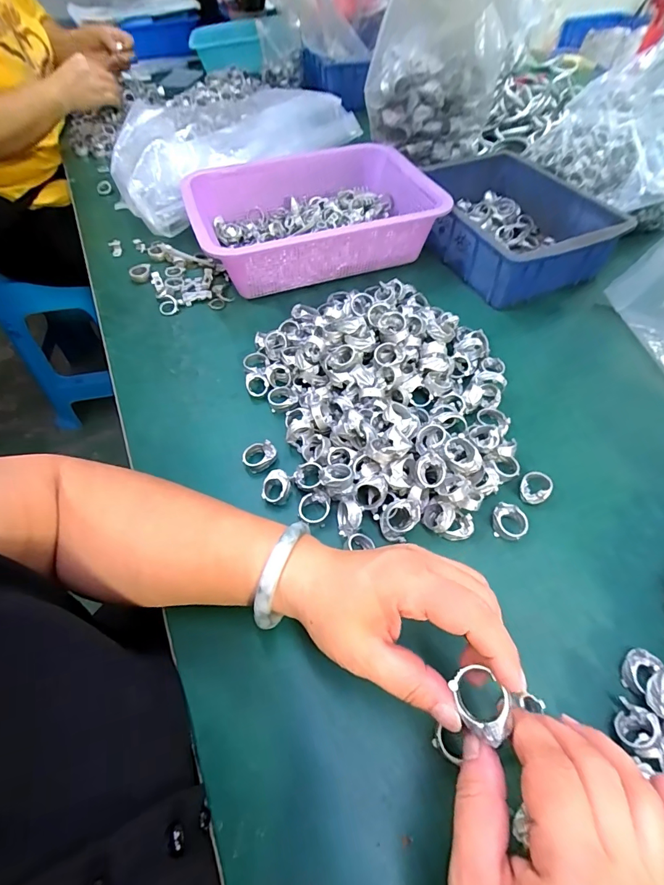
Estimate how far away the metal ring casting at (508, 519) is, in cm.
32.5
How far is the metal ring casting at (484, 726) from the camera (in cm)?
19.4
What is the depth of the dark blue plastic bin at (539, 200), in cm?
54.4
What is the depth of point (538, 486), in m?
0.33
